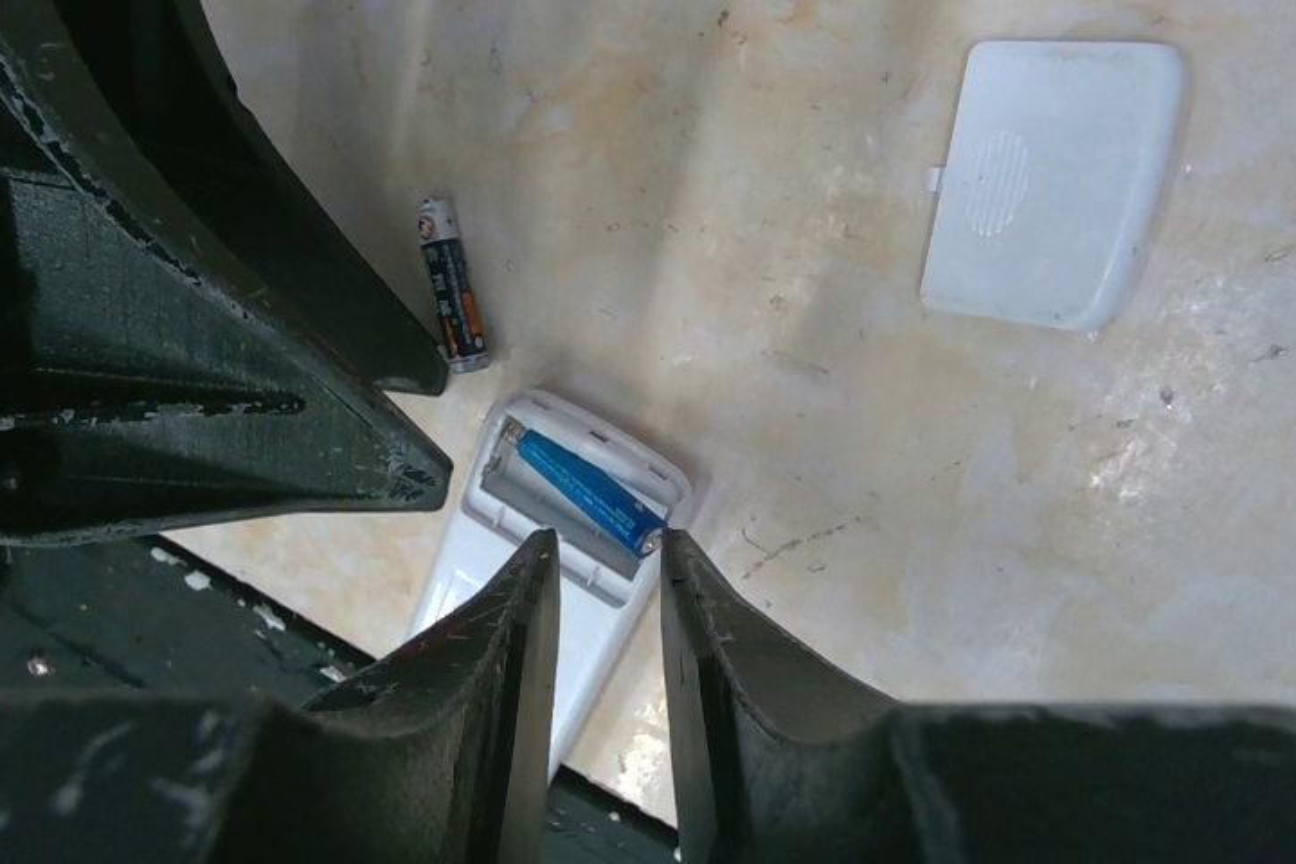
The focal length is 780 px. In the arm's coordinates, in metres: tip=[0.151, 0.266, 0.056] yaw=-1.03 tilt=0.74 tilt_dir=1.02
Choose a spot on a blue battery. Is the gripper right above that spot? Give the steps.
Blue battery: pixel (589, 492)
Where the gripper would land: (672, 494)
Error right in the image: about -0.017 m
Error up in the image: about 0.001 m
Image right, in the arm's axes = (cos(yaw), sin(yaw)) = (cos(-1.03), sin(-1.03)) = (0.515, -0.857)
Image up, in the arm's axes = (-sin(yaw), cos(yaw)) = (0.857, 0.515)
Move = error right * image right + error up * image up = -0.017 * (0.515, -0.857) + 0.001 * (0.857, 0.515) = (-0.008, 0.015) m
Target = tip + move = (0.151, 0.266) + (-0.008, 0.015) = (0.143, 0.281) m
Length of the move = sqrt((-0.008)^2 + 0.015^2) = 0.017 m
Lined up (within 0.02 m)? 0.017 < 0.02, so yes
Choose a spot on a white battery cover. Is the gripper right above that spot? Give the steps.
White battery cover: pixel (1048, 180)
Where the gripper would land: (672, 494)
Error right in the image: about 0.071 m
Error up in the image: about 0.068 m
Image right, in the arm's axes = (cos(yaw), sin(yaw)) = (cos(-1.03), sin(-1.03)) = (0.515, -0.857)
Image up, in the arm's axes = (-sin(yaw), cos(yaw)) = (0.857, 0.515)
Move = error right * image right + error up * image up = 0.071 * (0.515, -0.857) + 0.068 * (0.857, 0.515) = (0.095, -0.026) m
Target = tip + move = (0.151, 0.266) + (0.095, -0.026) = (0.246, 0.240) m
Length of the move = sqrt(0.095^2 + (-0.026)^2) = 0.098 m
Lined up (within 0.02 m)? 0.098 >= 0.02, so no
